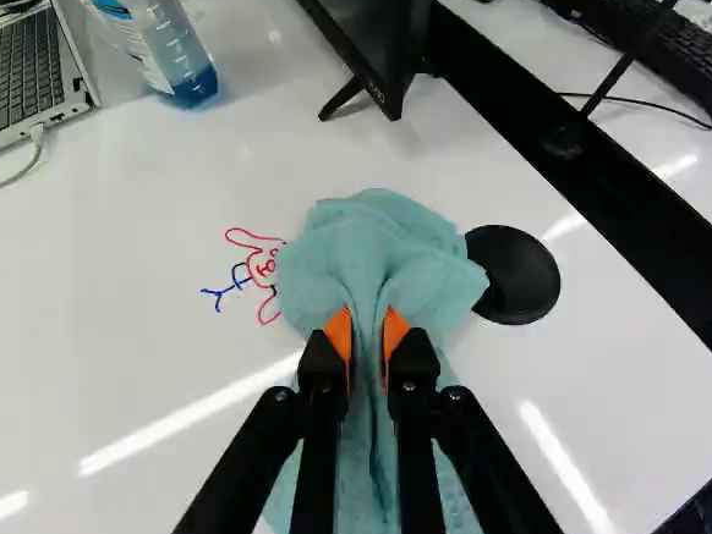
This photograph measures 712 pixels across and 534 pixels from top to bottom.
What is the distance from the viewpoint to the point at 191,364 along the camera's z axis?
0.725 ft

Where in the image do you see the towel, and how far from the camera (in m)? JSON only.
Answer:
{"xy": [377, 246], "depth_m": 0.185}

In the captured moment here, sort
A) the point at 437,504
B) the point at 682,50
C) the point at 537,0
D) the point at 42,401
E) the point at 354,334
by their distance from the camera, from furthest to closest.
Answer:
the point at 537,0
the point at 682,50
the point at 42,401
the point at 354,334
the point at 437,504

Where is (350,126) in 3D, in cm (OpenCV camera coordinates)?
(-0.5, -15.1, 31.6)

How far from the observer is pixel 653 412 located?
0.616 ft

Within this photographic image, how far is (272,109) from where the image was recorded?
333mm

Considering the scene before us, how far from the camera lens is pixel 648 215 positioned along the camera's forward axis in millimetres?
255

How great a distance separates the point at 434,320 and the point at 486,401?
0.236 feet

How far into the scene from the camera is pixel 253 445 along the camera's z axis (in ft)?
0.338

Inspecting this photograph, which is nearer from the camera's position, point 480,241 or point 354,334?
point 354,334

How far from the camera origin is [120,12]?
0.253 metres

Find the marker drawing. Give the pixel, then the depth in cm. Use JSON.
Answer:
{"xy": [256, 271], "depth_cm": 25.1}

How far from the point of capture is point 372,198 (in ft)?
0.706

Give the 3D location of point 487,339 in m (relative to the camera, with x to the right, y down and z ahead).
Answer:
(0.099, 0.054, 0.216)

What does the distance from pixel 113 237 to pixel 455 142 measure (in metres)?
0.342

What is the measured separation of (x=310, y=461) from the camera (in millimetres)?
98

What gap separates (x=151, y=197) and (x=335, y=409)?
0.288 metres

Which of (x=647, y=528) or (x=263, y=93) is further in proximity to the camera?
(x=263, y=93)

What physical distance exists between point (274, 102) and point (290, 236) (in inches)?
7.13

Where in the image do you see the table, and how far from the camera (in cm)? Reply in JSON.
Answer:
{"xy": [120, 332], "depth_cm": 23.4}
